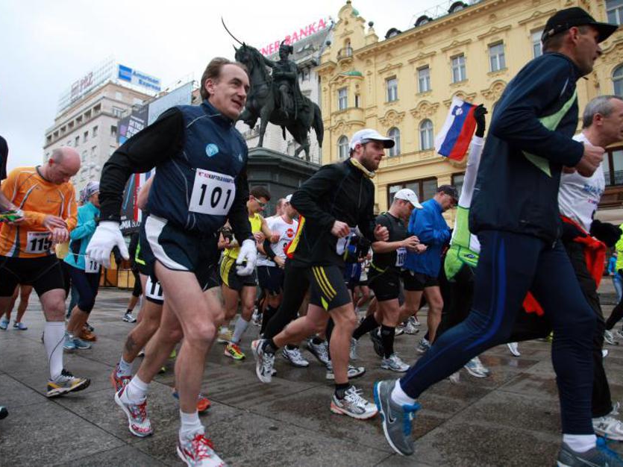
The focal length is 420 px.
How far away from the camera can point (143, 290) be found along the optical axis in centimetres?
327

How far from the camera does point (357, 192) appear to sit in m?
3.42

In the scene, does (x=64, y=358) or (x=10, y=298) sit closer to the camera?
(x=10, y=298)

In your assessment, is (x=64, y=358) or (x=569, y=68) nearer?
(x=569, y=68)

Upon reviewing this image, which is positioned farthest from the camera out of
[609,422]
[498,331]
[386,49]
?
[386,49]

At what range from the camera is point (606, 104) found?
8.33 feet

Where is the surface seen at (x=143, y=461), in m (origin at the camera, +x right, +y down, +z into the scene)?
(-0.79, 1.07, 1.96)

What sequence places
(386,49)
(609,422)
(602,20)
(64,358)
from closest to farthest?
(609,422)
(64,358)
(602,20)
(386,49)

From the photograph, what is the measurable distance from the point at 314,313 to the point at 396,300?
1110mm

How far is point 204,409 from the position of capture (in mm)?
2663

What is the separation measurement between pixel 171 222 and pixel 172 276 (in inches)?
11.7

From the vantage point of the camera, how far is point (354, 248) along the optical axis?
362 cm

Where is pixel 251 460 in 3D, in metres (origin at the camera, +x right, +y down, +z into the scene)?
(-0.28, 1.07, 1.98)

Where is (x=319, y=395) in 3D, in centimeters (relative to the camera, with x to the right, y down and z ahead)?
(6, 120, 315)

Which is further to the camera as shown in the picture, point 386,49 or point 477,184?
point 386,49

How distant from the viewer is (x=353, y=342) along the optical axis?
4.57 m

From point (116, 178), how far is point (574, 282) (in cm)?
230

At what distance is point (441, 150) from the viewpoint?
4787 millimetres

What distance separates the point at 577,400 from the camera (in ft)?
6.27

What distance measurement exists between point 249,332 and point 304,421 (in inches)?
168

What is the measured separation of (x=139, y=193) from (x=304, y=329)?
176cm

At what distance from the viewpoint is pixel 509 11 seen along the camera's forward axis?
25764mm

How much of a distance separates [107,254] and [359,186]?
2.03 meters
